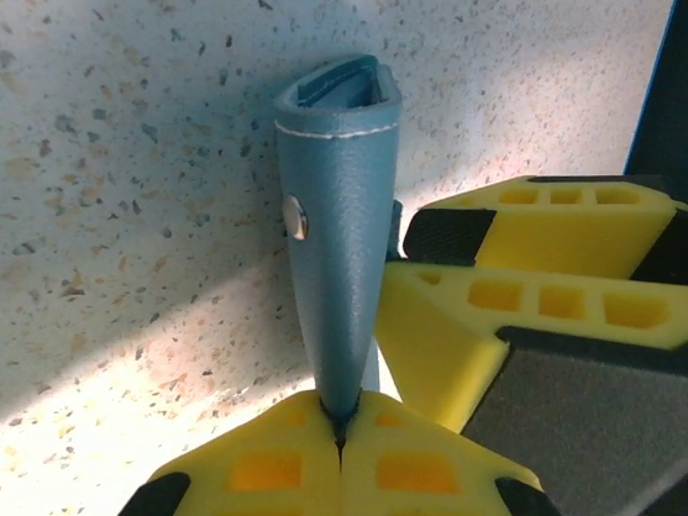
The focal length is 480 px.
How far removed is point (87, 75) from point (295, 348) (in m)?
0.10

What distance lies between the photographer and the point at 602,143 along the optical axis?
378mm

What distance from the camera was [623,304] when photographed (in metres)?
0.09

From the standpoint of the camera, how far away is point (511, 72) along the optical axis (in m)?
0.20

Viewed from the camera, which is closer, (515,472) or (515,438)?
(515,472)

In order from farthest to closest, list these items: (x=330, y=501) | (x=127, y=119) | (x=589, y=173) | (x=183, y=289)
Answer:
(x=589, y=173), (x=183, y=289), (x=127, y=119), (x=330, y=501)

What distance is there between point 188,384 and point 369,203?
7.5cm

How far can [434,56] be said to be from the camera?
0.15 m

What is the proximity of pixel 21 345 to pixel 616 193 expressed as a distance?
5.46 inches

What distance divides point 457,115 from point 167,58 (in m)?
0.12

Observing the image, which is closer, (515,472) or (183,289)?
(515,472)

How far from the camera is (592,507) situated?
9.0 centimetres

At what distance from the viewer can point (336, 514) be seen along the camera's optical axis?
2.16 inches

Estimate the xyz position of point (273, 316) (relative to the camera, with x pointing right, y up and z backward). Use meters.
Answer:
(-0.020, -0.016, -0.135)

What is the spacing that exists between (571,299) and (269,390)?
8.9 cm

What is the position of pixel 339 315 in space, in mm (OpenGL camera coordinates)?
(-1, -9, -76)

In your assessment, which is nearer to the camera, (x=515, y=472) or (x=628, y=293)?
(x=515, y=472)

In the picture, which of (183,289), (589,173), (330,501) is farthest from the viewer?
(589,173)

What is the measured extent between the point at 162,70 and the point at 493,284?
0.08 m

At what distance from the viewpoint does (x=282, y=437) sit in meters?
0.07

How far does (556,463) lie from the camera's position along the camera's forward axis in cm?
8.8

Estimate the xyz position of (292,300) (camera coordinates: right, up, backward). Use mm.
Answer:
(-15, -12, -139)

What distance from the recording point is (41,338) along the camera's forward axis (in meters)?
0.09
